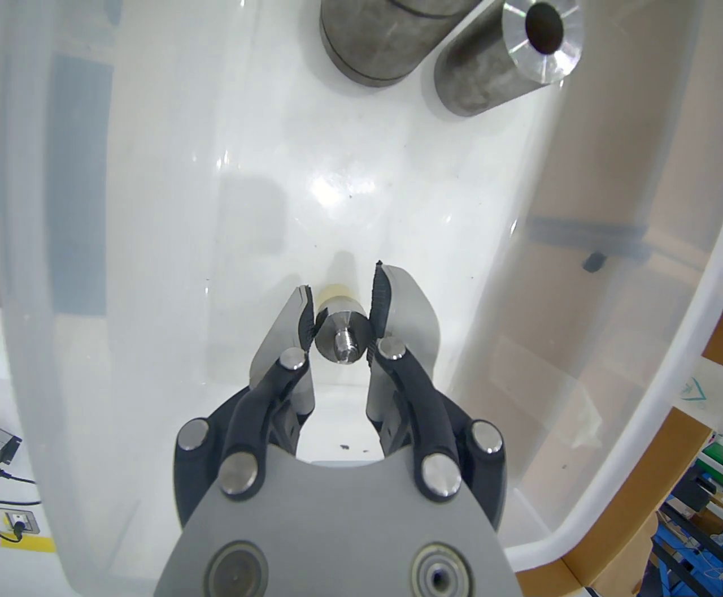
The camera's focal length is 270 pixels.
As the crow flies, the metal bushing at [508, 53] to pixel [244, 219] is 13.0 centimeters.
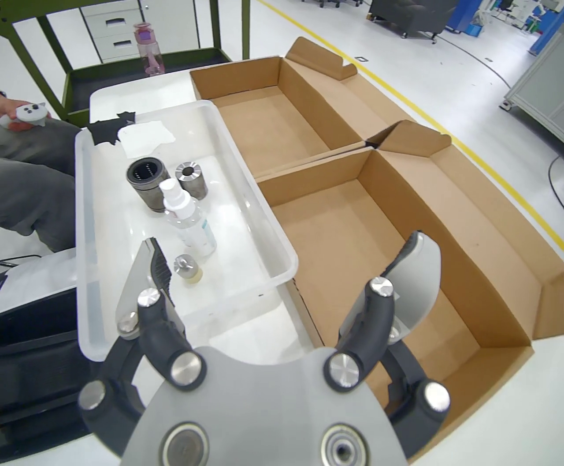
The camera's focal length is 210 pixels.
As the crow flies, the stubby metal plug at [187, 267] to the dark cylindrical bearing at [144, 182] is 13.1 centimeters.
